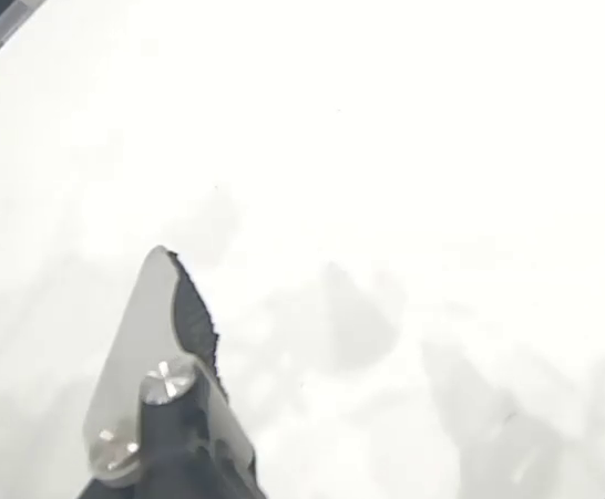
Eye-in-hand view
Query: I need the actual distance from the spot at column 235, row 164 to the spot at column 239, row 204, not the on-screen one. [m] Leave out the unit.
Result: 0.030
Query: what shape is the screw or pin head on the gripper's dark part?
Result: Round
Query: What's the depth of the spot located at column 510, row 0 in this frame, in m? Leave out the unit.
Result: 0.263
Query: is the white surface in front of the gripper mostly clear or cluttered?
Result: It's mostly clear, with just some faint shadows on it.
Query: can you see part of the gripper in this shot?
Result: Yes, at the lower left.
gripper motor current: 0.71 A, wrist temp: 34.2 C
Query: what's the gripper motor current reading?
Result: The gripper motor current is 0.71 A.
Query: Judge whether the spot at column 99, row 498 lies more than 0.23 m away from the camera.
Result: Nope.
